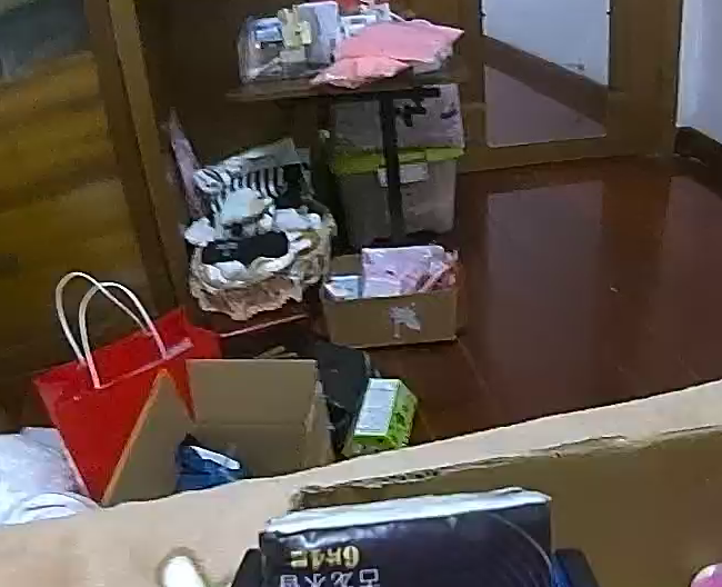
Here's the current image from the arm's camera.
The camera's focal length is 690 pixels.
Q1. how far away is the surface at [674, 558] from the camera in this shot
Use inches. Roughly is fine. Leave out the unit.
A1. 11

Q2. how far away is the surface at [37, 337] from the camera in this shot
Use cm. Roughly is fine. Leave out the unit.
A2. 135

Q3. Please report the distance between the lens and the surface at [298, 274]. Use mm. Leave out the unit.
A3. 1207

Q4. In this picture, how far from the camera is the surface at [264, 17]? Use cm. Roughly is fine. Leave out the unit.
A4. 132

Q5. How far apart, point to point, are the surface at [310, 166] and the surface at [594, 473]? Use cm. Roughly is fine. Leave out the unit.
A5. 131

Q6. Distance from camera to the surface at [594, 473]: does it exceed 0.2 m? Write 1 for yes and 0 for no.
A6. 1

